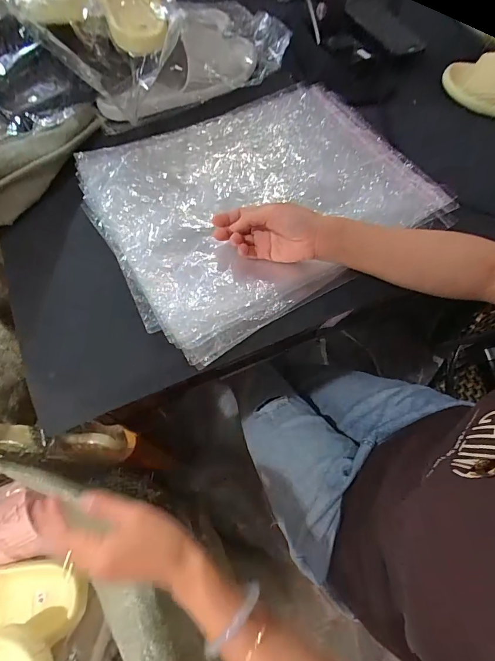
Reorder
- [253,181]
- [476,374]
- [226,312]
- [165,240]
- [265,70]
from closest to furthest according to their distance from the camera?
1. [226,312]
2. [165,240]
3. [253,181]
4. [265,70]
5. [476,374]

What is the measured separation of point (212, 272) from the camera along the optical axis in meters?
0.435

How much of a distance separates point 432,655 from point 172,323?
1.083 ft

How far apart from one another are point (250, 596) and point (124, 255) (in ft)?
1.256

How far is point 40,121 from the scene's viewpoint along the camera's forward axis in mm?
511

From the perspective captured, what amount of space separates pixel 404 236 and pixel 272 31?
1.762 feet

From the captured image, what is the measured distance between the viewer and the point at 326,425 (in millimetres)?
664

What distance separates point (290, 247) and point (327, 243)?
1.72 inches

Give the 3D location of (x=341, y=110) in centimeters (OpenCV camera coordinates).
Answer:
(15.0, -35.3, 58.2)

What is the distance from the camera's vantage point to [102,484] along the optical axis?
0.579m

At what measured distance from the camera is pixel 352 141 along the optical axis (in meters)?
0.544

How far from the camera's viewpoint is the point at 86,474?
631 mm

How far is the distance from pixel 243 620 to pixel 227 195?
1.532 feet

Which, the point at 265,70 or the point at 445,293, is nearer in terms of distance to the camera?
the point at 445,293

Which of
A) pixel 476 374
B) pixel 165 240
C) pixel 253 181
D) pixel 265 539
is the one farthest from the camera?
pixel 265 539

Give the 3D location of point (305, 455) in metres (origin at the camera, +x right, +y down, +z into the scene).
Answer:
(0.091, 0.196, 0.569)

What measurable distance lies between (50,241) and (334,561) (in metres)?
0.565

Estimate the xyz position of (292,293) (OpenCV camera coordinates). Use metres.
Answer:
(0.053, -0.044, 0.431)

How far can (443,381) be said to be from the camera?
95.3 cm

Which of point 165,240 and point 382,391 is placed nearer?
point 165,240

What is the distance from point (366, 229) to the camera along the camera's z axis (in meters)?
0.420

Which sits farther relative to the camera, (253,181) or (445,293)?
(253,181)

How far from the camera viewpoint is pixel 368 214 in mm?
470
